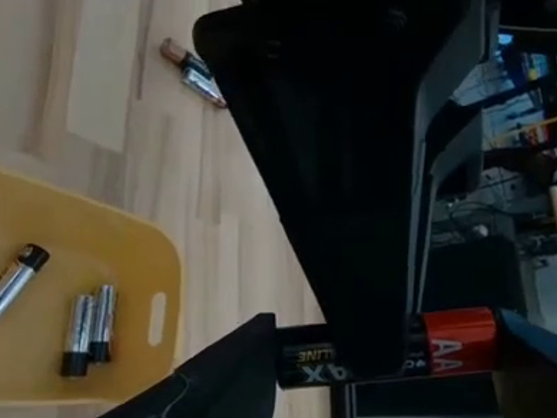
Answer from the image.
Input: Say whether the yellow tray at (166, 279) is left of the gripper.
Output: Yep
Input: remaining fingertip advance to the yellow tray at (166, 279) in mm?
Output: 173 millimeters.
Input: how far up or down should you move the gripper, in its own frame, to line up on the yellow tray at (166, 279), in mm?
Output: Down by 63 millimeters.
